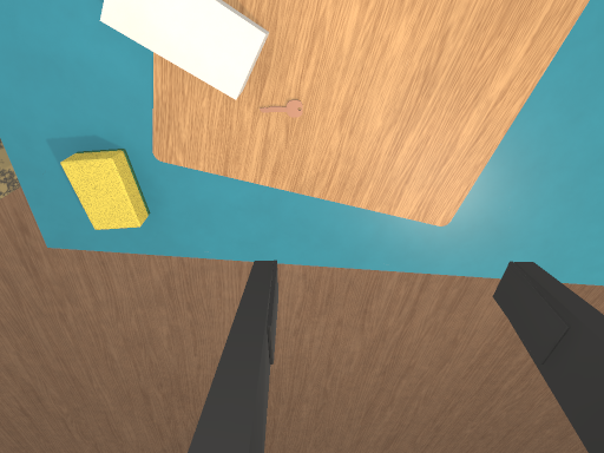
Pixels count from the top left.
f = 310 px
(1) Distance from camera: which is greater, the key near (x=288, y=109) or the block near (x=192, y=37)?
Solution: key
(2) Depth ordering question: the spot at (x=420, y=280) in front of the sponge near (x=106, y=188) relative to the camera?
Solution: No.
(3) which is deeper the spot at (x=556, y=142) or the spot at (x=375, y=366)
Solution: spot at (x=375, y=366)
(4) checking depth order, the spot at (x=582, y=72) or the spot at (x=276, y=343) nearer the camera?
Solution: spot at (x=582, y=72)
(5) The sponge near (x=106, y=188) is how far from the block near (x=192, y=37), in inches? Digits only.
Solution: 8.2
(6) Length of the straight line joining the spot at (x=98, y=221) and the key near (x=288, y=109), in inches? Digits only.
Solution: 11.1
